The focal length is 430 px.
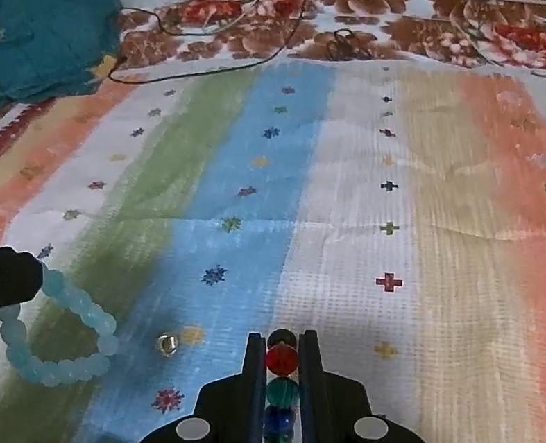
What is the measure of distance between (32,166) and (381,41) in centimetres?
62.5

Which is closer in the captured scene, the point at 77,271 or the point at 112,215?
the point at 77,271

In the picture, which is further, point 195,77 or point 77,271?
point 195,77

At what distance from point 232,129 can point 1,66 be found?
0.623 m

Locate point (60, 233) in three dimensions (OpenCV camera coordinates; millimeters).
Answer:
(-225, 11, 414)

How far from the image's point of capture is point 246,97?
23.96 inches

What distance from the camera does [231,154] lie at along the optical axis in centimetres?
49.6

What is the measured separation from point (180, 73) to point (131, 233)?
16.42 inches

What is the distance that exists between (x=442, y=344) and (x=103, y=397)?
24.4cm

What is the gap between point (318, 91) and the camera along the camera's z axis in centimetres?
59.7

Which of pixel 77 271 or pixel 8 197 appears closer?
pixel 77 271

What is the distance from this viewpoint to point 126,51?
85.1cm

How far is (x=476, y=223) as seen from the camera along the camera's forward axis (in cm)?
35.5

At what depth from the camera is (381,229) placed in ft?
1.193

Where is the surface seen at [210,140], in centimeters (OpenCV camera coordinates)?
(-7.8, -10.2, 52.5)

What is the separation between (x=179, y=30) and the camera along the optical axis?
0.871 metres

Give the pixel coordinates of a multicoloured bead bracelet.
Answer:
(281, 397)

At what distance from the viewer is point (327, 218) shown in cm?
38.5
